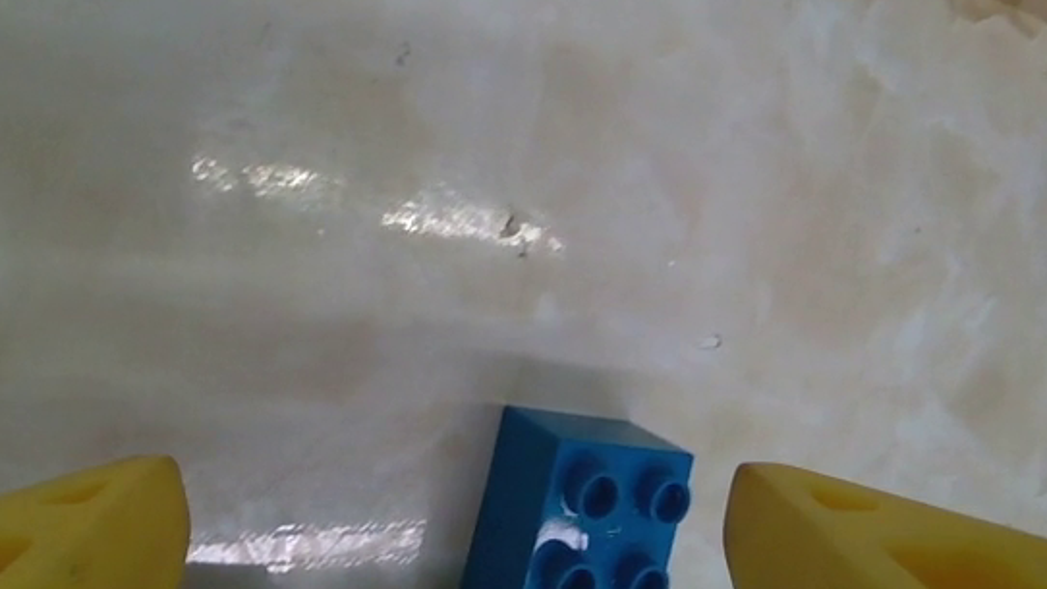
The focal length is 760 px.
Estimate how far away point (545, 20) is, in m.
0.141
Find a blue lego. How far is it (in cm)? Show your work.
Location: (565, 586)
Endpoints: (476, 530), (667, 578)
Apparent size = √((667 - 476)² + (578 - 530)²) = 197 px
Real size ≈ 3.6 cm
Distance = focal length × real size / apparent size = 760 × 3.6 / 197 = 13.9 cm
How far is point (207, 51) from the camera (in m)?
0.117
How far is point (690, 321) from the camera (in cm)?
16.3
